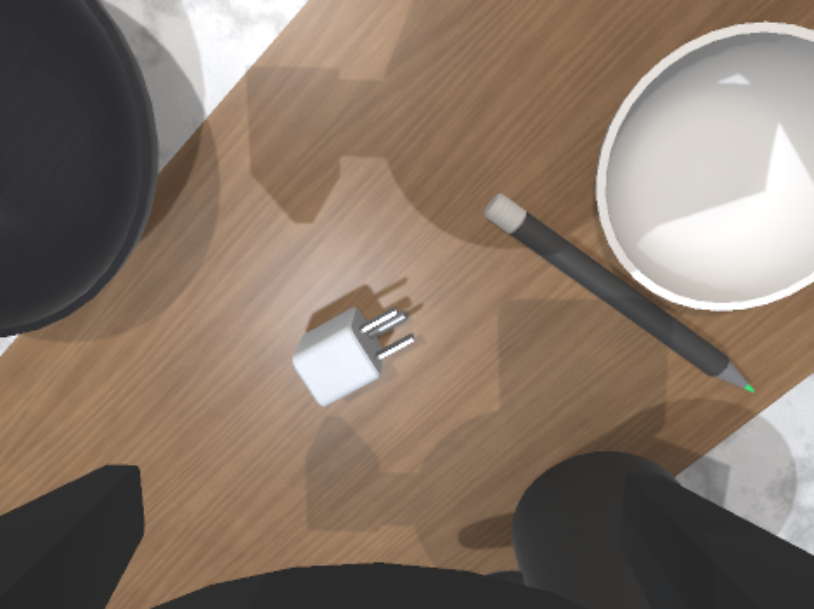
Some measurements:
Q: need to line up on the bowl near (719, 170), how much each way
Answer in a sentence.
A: The end effector points straight at the bowl near (719, 170) after shifting 129 millimetres to the right and 64 millimetres up.
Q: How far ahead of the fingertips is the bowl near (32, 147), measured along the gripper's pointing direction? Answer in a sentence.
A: The forward offset of the bowl near (32, 147) from the gripper's fingertips along the gripper's axis is 132 millimetres.
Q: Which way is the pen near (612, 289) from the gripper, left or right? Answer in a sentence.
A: With respect to the fingers, the pen near (612, 289) is located on the right.
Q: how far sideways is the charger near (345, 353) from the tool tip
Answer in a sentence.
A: Lining my fingers up with the charger near (345, 353) takes a sideways move of 14 millimetres to the left.
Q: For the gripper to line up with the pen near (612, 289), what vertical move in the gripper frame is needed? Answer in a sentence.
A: In the end effector frame, the vertical misalignment between the approach axis and the pen near (612, 289) is 17 millimetres up.
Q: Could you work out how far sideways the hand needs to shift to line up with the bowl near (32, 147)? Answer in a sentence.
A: To line the gripper up with the bowl near (32, 147), it needs to move 141 millimetres to the left.
